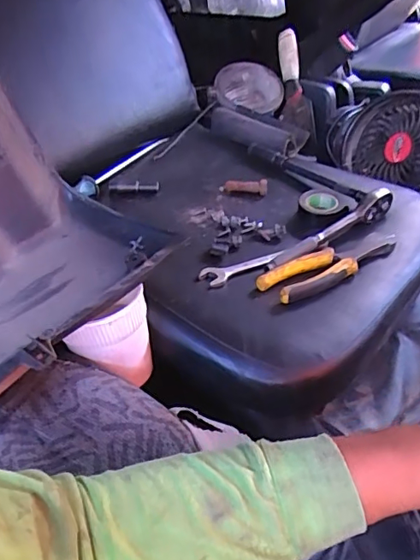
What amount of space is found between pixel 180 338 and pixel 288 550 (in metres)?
0.253

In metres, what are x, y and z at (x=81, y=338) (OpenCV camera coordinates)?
(-0.116, 0.053, 0.460)

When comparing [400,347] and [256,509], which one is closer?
[256,509]

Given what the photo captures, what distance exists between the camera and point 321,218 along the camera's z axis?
2.135 feet

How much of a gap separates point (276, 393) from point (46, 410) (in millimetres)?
211

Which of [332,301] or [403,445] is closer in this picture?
[403,445]

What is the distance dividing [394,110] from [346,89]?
7.74 inches

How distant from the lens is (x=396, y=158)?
791mm

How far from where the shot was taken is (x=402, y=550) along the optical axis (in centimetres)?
49.9

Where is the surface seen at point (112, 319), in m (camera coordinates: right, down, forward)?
(-0.086, 0.035, 0.451)

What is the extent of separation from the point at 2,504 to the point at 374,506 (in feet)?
0.701

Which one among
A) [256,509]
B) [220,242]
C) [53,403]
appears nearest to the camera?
[256,509]

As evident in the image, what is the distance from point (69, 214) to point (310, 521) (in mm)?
417

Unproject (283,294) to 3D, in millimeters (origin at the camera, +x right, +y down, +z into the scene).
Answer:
(74, 16, 528)

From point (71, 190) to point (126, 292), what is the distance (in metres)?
0.188

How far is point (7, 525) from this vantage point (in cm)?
25.4

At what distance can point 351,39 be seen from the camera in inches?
36.42

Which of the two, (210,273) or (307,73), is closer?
(210,273)

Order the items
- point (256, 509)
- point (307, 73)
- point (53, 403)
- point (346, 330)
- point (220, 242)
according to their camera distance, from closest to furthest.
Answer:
1. point (256, 509)
2. point (53, 403)
3. point (346, 330)
4. point (220, 242)
5. point (307, 73)

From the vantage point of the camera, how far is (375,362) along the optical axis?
0.595m

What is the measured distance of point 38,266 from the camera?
52.1 centimetres

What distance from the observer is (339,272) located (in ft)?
1.829

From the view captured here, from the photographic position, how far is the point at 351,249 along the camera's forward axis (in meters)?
0.603
